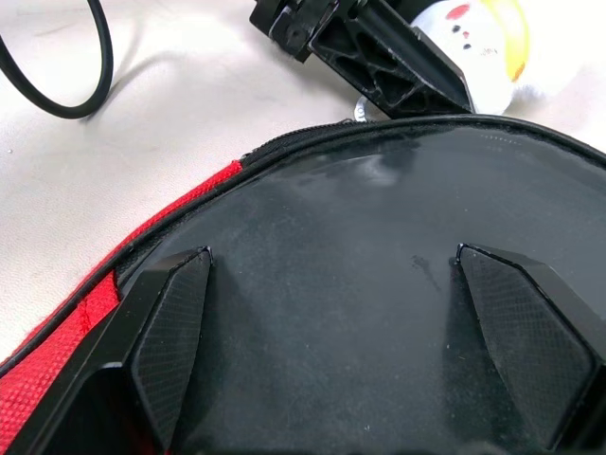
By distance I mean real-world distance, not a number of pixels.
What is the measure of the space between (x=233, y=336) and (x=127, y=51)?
0.161 m

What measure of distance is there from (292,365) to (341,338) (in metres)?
0.014

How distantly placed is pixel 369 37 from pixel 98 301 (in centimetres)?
11.4

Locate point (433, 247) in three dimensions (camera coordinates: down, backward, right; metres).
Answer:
(0.006, -0.107, 0.039)

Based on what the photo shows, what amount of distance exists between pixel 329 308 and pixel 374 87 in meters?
0.083

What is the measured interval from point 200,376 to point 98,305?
3.0 centimetres

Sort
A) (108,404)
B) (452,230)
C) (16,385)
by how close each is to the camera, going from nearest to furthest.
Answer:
(108,404) → (16,385) → (452,230)

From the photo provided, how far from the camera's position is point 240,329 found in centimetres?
9.7

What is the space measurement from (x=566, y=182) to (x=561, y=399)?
0.088 metres

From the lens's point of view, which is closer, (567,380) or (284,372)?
(567,380)

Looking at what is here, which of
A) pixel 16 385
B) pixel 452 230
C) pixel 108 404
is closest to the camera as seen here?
pixel 108 404

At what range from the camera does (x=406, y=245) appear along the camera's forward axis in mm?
107

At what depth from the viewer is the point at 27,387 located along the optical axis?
0.078 meters

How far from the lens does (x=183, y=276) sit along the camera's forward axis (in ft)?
0.267

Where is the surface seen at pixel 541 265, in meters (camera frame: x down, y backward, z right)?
(0.008, -0.077, 0.050)

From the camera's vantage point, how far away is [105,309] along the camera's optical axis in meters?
0.089

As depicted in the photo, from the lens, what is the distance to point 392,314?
97 mm

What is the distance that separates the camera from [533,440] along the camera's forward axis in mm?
77

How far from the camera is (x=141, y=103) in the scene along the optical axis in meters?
0.167

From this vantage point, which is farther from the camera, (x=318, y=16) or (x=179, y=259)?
(x=318, y=16)

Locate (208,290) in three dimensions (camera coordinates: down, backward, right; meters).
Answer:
(0.017, -0.102, -0.024)

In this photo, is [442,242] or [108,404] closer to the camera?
[108,404]

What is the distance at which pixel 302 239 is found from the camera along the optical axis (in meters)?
0.106
